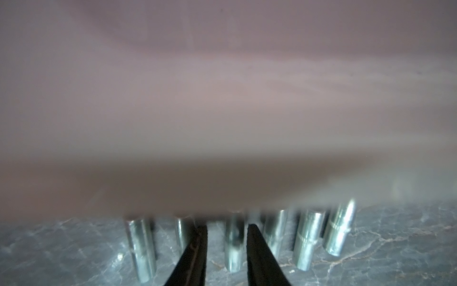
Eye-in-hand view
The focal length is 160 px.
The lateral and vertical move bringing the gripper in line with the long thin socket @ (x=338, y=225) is 2.7 in to the right and 0.0 in up.
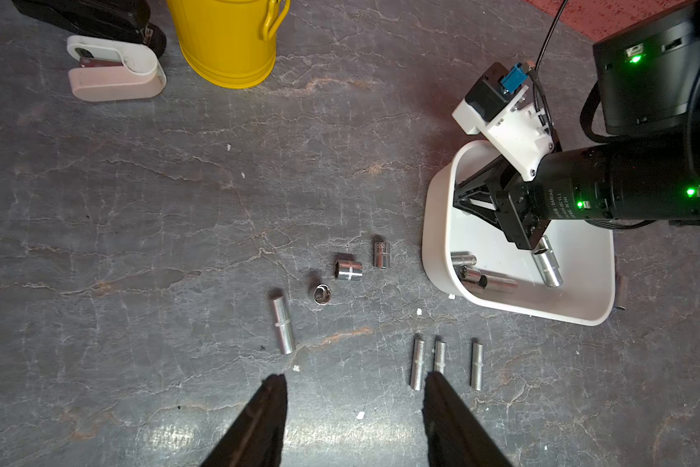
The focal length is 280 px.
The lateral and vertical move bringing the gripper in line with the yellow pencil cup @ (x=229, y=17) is 3.7 in to the left and 5.0 in up.
